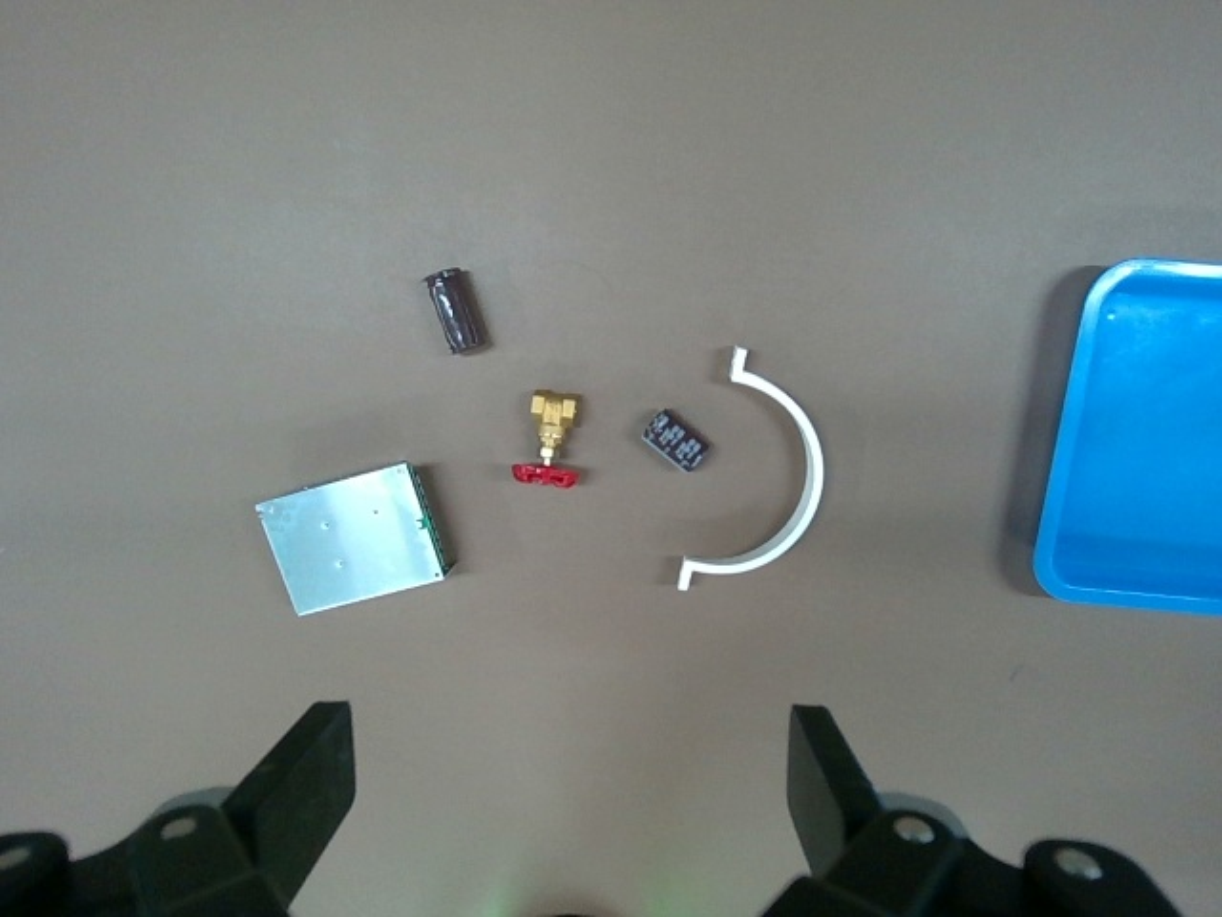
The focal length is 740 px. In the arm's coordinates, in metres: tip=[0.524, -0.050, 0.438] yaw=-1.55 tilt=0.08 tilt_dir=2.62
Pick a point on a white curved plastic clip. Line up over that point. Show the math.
White curved plastic clip: at (804, 514)
Going straight down, the gripper lands at: (627, 457)
Gap right in the image ≈ 0.139 m
Gap up in the image ≈ -0.044 m
Image right, in the arm's axes = (cos(yaw), sin(yaw)) = (cos(-1.55), sin(-1.55)) = (0.021, -1.000)
Image up, in the arm's axes = (-sin(yaw), cos(yaw)) = (1.000, 0.021)
Move = gap right · image right + gap up · image up = 0.139 · (0.021, -1.000) + (-0.044) · (1.000, 0.021) = (-0.041, -0.140) m
Target = tip + move = (0.524, -0.050) + (-0.041, -0.140) = (0.483, -0.190) m
Length of the move = √((-0.041)² + (-0.140)²) = 0.146 m
Lined up before the move (within 0.02 m)? 0.146 ≥ 0.02, so no
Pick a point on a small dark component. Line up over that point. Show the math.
Small dark component: at (669, 430)
Going straight down, the gripper lands at: (627, 457)
Gap right in the image ≈ 0.034 m
Gap up in the image ≈ 0.024 m
Image right, in the arm's axes = (cos(yaw), sin(yaw)) = (cos(-1.55), sin(-1.55)) = (0.021, -1.000)
Image up, in the arm's axes = (-sin(yaw), cos(yaw)) = (1.000, 0.021)
Move = gap right · image right + gap up · image up = 0.034 · (0.021, -1.000) + 0.024 · (1.000, 0.021) = (0.025, -0.033) m
Target = tip + move = (0.524, -0.050) + (0.025, -0.033) = (0.549, -0.083) m
Length of the move = √(0.025² + (-0.033)²) = 0.041 m
Lined up before the move (within 0.02 m)? 0.041 ≥ 0.02, so no
